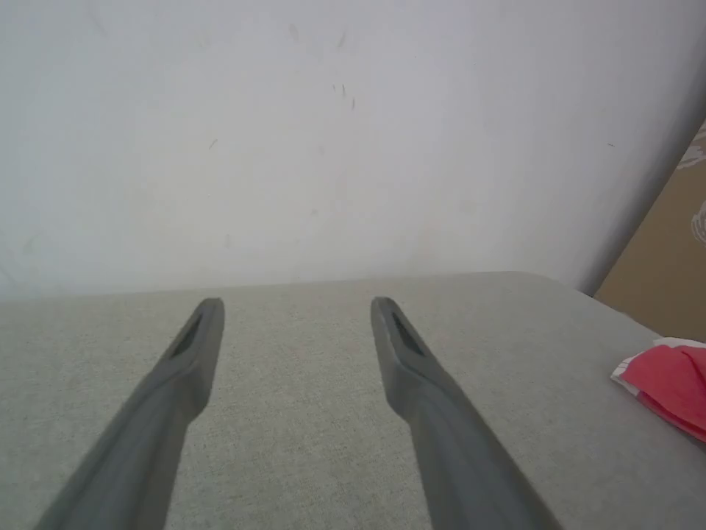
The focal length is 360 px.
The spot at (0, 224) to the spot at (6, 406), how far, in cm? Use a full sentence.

Going straight from the spot at (0, 224) to the spot at (6, 406) covers 26.2 centimetres.

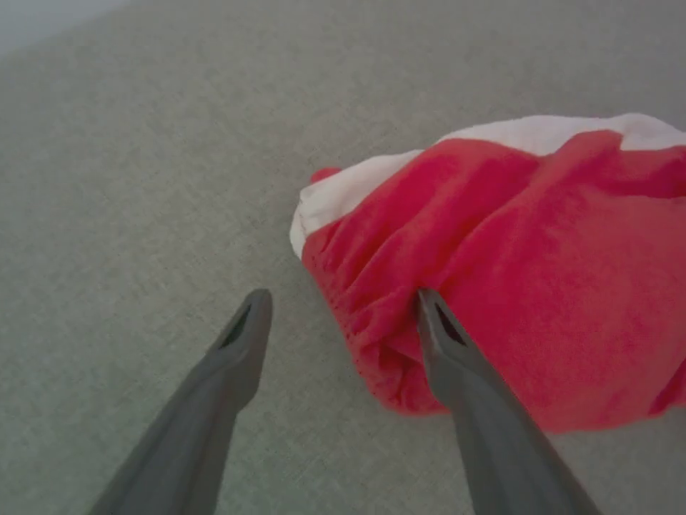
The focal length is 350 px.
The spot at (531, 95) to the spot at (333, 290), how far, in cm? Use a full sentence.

Going straight from the spot at (531, 95) to the spot at (333, 290) covers 20.4 centimetres.

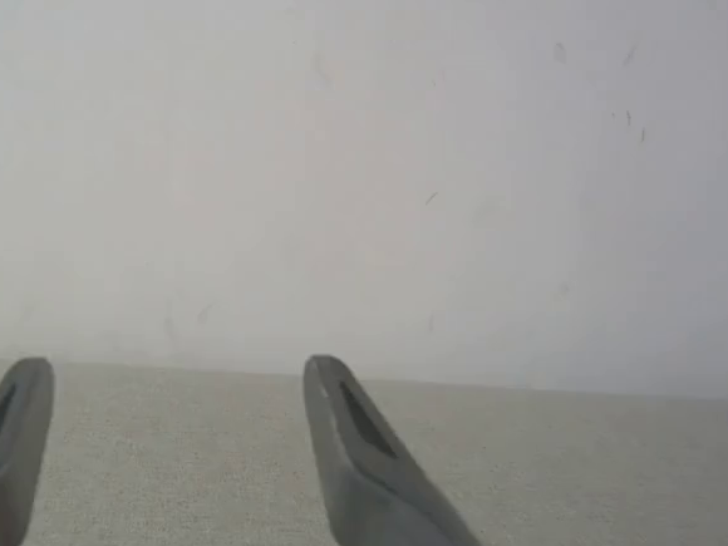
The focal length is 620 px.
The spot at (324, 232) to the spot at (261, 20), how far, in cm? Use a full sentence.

Going straight from the spot at (324, 232) to the spot at (261, 20) covers 19.6 centimetres.

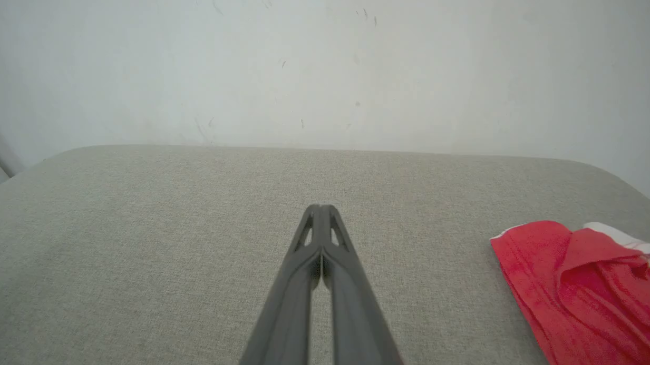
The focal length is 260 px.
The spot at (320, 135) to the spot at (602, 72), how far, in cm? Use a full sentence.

Going straight from the spot at (320, 135) to the spot at (602, 72) covers 54.5 centimetres.

